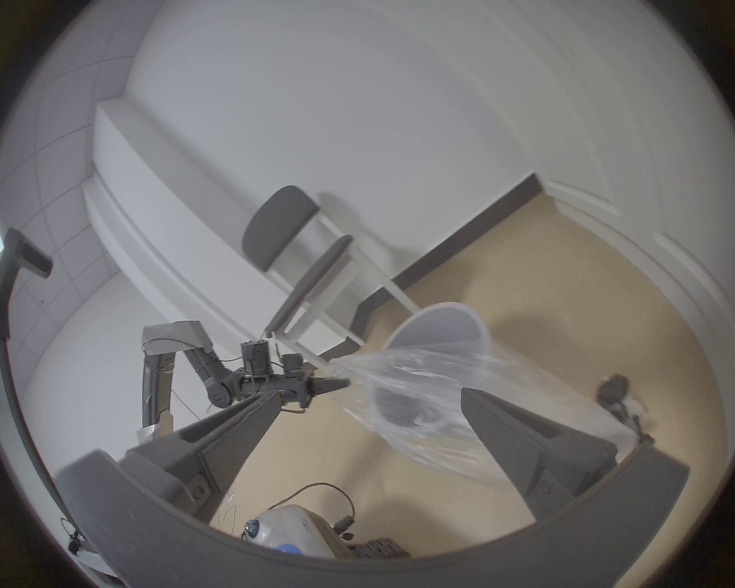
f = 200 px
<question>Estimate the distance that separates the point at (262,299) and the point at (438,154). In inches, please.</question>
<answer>41.7 inches</answer>
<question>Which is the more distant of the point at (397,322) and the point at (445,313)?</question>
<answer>The point at (397,322)</answer>
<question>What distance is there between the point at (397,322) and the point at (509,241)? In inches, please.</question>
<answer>23.1 inches</answer>
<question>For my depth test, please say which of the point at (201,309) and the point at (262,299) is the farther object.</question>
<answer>The point at (201,309)</answer>
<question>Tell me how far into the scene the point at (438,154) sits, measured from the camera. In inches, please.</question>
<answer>25.7 inches</answer>
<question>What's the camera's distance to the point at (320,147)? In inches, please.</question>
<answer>28.4 inches</answer>
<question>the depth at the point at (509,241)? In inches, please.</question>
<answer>24.9 inches</answer>
